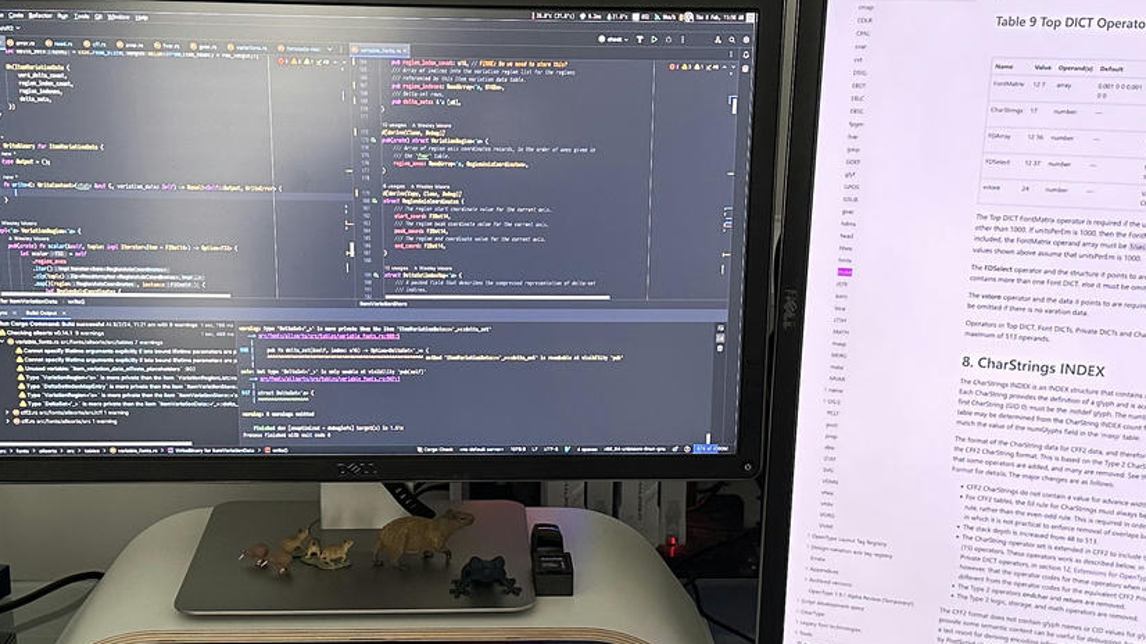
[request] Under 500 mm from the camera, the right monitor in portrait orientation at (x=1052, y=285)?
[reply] nope
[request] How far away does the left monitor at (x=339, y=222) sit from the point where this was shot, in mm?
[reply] about 1089 mm
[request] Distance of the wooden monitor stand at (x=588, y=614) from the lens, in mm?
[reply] about 1103 mm
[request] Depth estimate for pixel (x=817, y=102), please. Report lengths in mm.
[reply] about 1056 mm
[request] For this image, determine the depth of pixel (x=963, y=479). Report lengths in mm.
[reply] about 1078 mm
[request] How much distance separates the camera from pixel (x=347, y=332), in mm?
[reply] about 1111 mm
